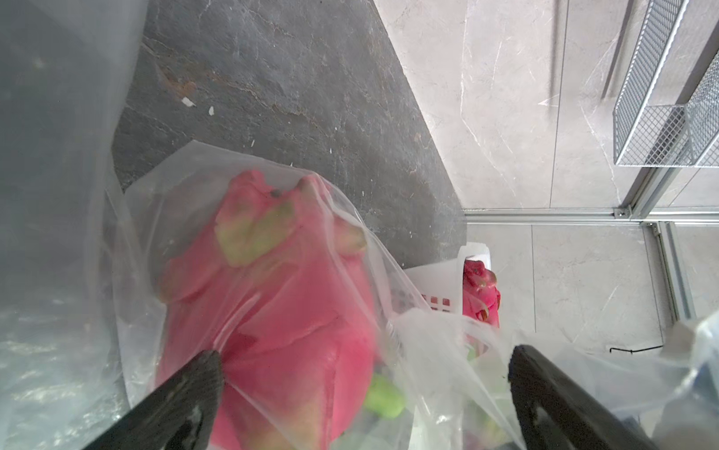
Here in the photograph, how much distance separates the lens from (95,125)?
0.433 feet

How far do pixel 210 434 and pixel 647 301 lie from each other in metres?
0.979

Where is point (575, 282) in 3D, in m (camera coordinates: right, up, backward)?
(0.586, -0.141, -0.811)

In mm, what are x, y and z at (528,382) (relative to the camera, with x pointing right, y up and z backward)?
(49, -42, -90)

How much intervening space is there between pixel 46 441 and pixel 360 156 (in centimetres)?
28.8

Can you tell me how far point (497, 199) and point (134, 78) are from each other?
2.875ft

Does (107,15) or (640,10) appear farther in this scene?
(640,10)

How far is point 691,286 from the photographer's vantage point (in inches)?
26.97

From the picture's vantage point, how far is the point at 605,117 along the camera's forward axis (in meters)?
0.513

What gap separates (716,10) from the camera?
0.332m

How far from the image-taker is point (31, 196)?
11.7 cm

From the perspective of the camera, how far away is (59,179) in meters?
0.123

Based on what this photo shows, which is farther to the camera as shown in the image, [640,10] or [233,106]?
[640,10]

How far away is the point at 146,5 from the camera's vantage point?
146 millimetres

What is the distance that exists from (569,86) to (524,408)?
21.59 inches

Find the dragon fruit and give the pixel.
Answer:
[282,314]

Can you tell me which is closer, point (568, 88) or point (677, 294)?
point (568, 88)

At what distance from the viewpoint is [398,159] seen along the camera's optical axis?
0.436 meters
